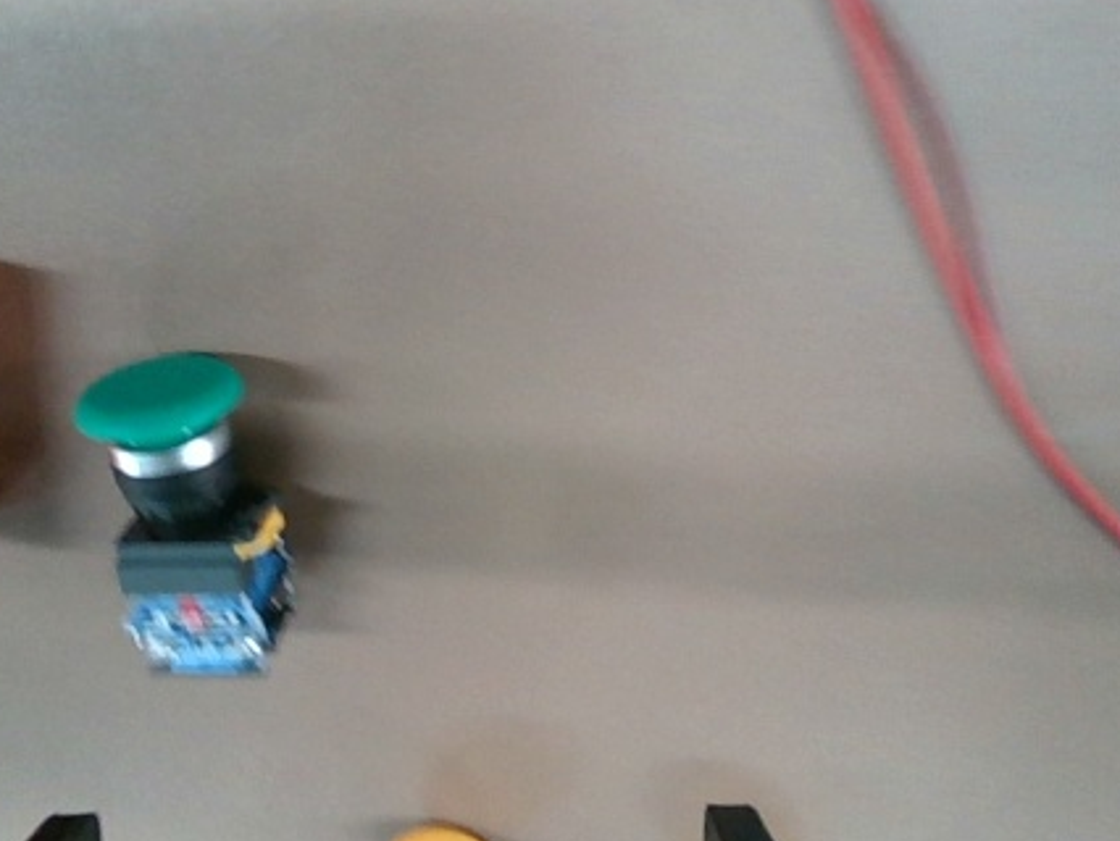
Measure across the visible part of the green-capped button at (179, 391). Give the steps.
Physical size ≈ 3.7 cm
Endpoints: (88, 435), (231, 368)
Size in the image = sqrt((231 - 88)^2 + (435 - 368)^2) = 158 px
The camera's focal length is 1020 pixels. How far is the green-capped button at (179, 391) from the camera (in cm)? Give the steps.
Depth = focal length * physical size / size in the image = 1020 * 3.7 / 158 = 23.9 cm
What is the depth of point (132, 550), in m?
0.25
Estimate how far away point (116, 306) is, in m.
0.25
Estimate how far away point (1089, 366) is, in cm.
22.4
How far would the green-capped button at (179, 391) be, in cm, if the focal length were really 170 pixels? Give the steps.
Depth = focal length * physical size / size in the image = 170 * 3.7 / 158 = 4.0 cm
